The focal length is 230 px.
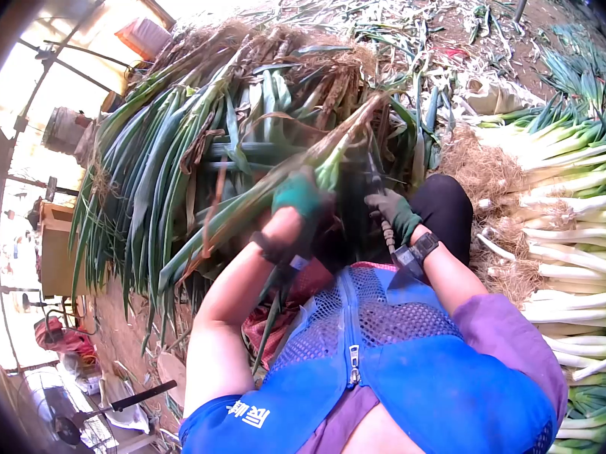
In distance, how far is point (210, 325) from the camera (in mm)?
293

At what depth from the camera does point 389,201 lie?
450mm

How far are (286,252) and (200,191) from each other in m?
0.228

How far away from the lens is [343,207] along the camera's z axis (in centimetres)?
63.2

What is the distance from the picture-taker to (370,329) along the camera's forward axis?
23.5cm

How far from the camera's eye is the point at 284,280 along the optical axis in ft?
1.290

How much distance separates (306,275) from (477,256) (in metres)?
0.477

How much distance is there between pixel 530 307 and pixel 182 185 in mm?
777

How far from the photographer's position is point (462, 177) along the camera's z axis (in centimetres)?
57.5

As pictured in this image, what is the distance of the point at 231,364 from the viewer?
222 millimetres

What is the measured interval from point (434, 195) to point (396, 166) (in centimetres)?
43.0

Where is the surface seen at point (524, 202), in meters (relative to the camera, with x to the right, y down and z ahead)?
(0.504, -0.063, 0.349)

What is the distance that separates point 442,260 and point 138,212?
60.8 centimetres

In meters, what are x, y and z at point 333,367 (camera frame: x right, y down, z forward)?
(0.029, 0.141, 0.200)

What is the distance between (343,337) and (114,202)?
1.875ft

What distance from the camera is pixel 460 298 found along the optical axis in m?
0.313

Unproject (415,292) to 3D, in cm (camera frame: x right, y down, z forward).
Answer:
(15.6, 9.1, 28.9)

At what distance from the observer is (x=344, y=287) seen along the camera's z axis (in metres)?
0.379
